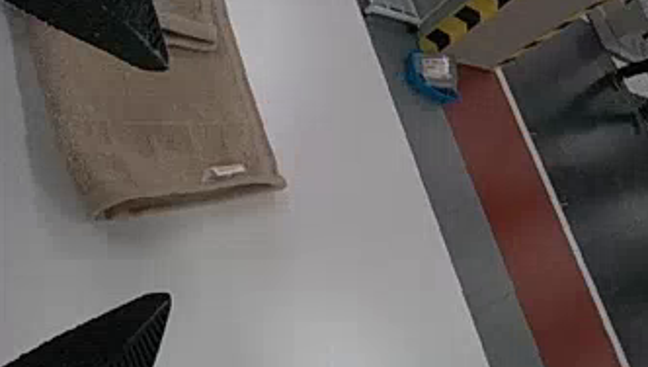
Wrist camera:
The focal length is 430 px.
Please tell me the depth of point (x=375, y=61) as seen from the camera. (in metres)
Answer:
About 0.554m
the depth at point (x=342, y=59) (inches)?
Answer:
About 20.2in
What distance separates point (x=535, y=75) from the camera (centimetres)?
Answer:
About 336.7cm
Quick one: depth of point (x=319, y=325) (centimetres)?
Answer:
About 36.0cm
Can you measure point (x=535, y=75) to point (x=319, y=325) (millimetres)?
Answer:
About 3612mm
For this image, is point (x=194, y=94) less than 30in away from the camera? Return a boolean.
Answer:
True
